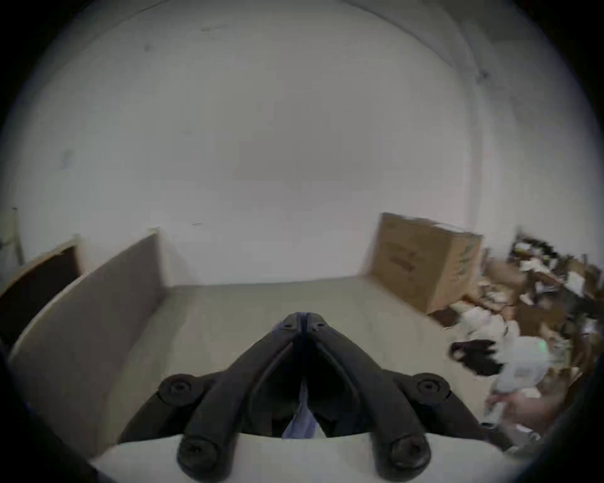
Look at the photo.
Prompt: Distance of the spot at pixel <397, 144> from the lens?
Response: 43.2 inches

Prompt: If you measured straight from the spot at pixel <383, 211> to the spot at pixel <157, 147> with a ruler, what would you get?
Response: 61.9 inches

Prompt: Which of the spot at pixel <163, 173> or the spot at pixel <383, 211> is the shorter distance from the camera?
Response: The spot at pixel <163, 173>

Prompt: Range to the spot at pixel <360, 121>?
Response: 38.9 inches

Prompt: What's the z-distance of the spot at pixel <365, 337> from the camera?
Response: 28.0 inches

